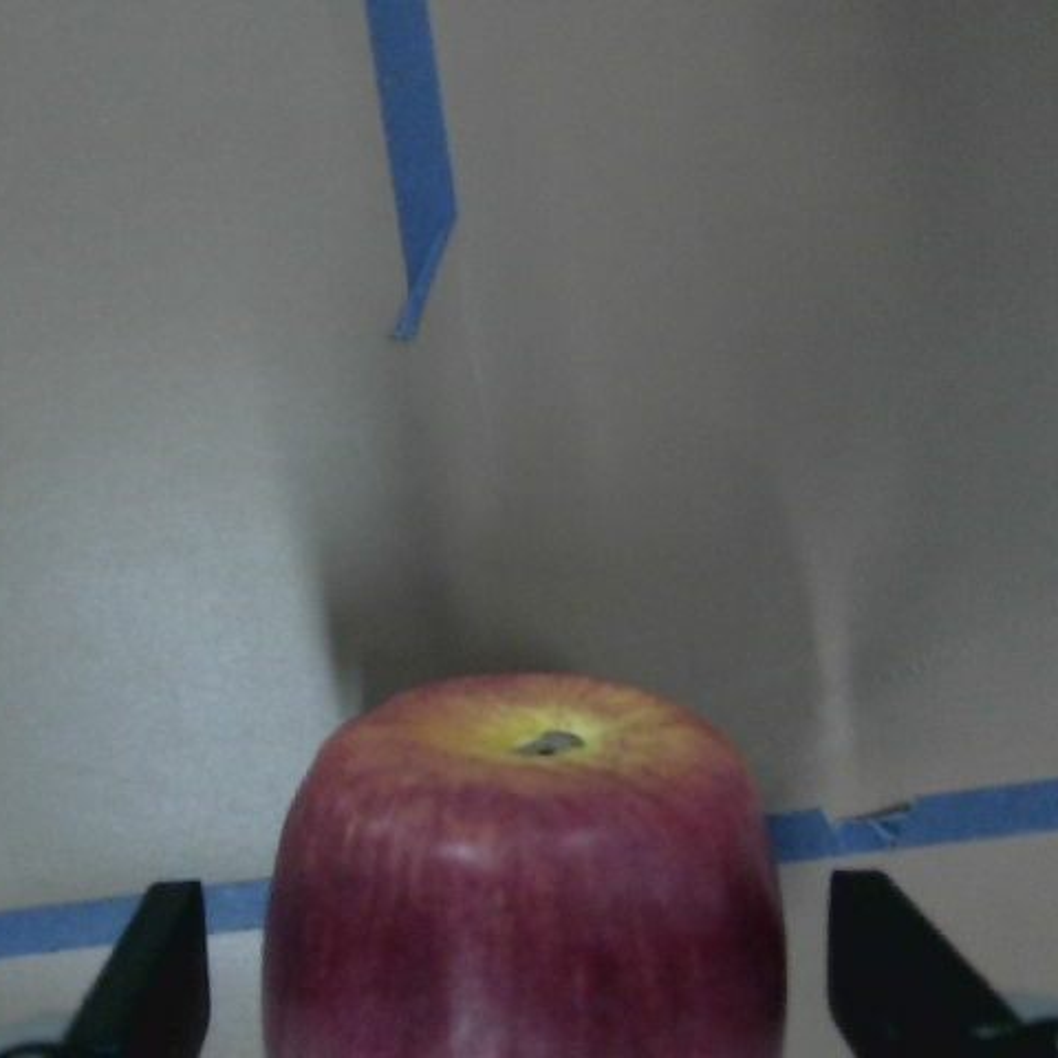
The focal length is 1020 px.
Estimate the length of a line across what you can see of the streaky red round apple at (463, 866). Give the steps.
True size ≈ 6.8 cm
Edges: (276, 866), (774, 866)
Apparent size = 774 − 276 = 498 px
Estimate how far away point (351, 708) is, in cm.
18.5
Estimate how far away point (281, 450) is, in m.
0.177
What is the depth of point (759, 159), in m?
0.164
